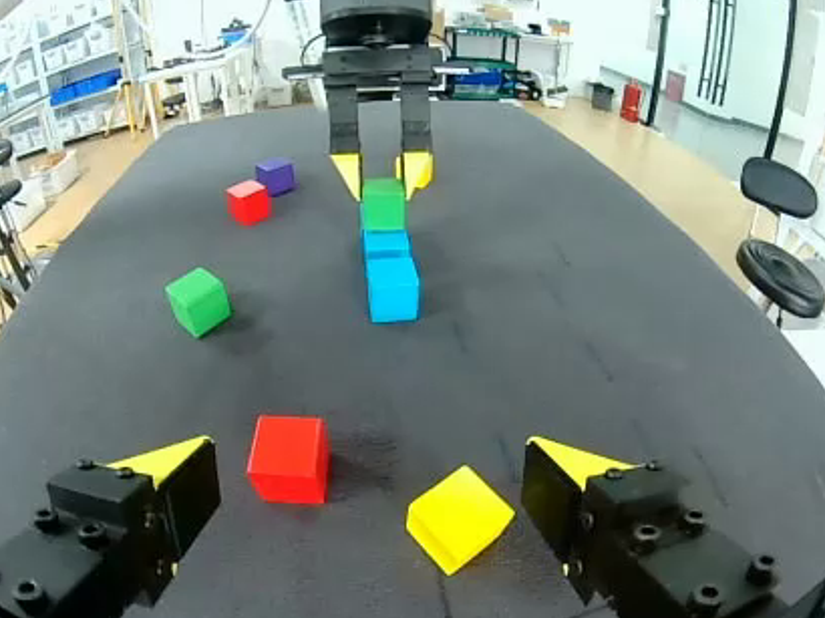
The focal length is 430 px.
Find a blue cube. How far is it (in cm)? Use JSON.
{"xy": [393, 274], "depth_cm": 26.6}
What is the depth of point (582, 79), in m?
4.19
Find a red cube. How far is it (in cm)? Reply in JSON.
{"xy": [288, 445], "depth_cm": 17.0}
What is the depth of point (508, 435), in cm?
20.6
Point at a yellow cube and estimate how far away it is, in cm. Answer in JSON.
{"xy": [459, 516], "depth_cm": 14.4}
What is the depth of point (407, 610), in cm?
13.8
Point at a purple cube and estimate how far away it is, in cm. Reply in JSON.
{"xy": [276, 174], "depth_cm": 41.5}
